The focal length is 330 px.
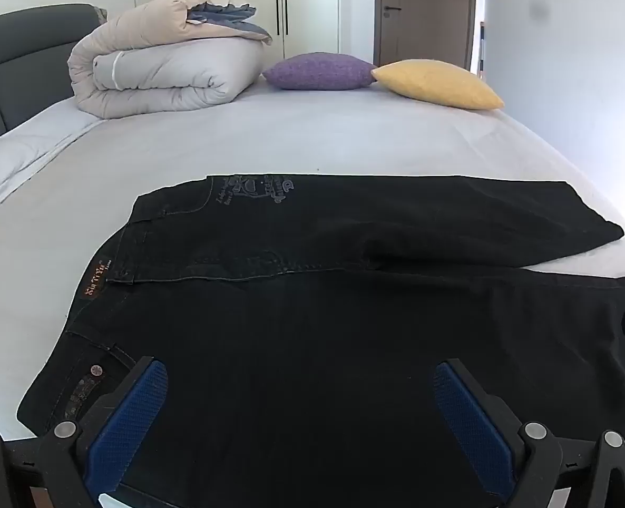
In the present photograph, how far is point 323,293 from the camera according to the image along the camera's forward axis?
327 millimetres

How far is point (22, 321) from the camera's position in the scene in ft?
1.059

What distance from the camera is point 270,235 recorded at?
16.11 inches

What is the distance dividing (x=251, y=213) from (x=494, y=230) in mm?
335

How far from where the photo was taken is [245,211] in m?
0.449

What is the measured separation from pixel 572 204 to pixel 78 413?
804 millimetres

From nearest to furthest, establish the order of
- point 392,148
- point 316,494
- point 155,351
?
point 316,494
point 155,351
point 392,148

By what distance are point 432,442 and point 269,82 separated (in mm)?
1341

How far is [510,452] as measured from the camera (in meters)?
0.061

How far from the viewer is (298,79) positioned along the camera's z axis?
1162 mm

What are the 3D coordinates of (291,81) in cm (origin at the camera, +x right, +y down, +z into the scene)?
(-7.8, -67.6, 117.2)

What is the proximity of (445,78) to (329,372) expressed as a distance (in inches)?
44.00

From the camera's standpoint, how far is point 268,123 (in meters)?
0.861

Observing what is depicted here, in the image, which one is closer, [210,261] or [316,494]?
[316,494]

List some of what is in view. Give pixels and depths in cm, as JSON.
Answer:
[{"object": "rolled cream duvet", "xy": [151, 69], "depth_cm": 96.2}, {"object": "white-sheeted bed", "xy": [309, 148], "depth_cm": 69.4}, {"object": "black denim pants", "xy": [309, 327], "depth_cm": 30.0}]

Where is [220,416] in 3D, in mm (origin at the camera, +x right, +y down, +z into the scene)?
(-73, 128, 233)

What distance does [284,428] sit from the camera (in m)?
0.227

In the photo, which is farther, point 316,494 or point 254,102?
point 254,102
